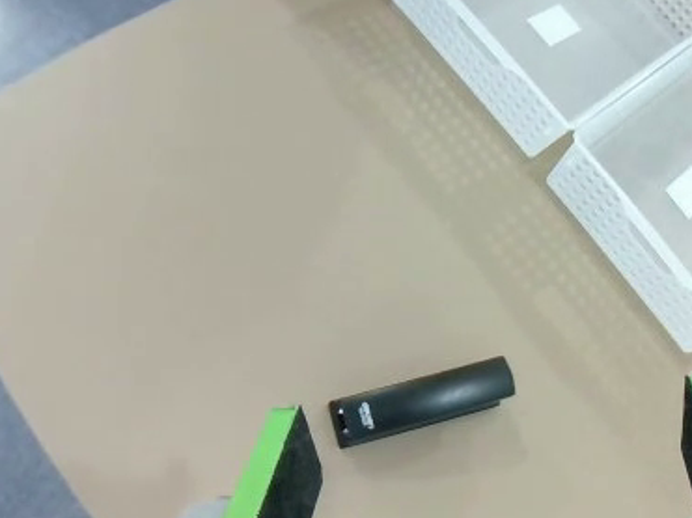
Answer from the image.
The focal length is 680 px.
Check whether the distance from the camera to the stapler at (420,403) exceeds 90 centimetres. True or false?
Answer:
false
Compare the depth of the baskets at (456,41) and pixel (68,463). Which is farther?
Answer:
baskets at (456,41)
Based on this photo, what's the distance between pixel (153,95) and pixel (92,79)? Answer in cm. Leave out the unit.
Answer:
5.3
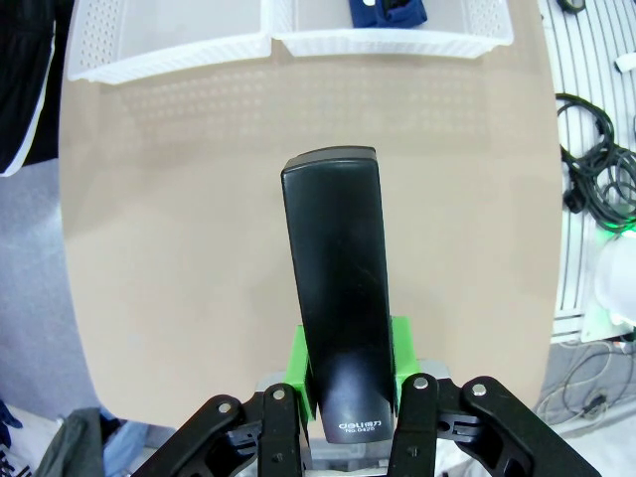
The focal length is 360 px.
Check whether the distance from the camera to pixel (361,169) exceeds 15 centimetres. True or false?
Answer:
false
Compare the depth of pixel (251,329) and the stapler at (336,288). Which is farther?
Answer:
pixel (251,329)
Based on this photo, what's the distance between pixel (93,67) and the stapler at (336,288)? Answer in cm. Leave out the unit.
Answer:
37.8
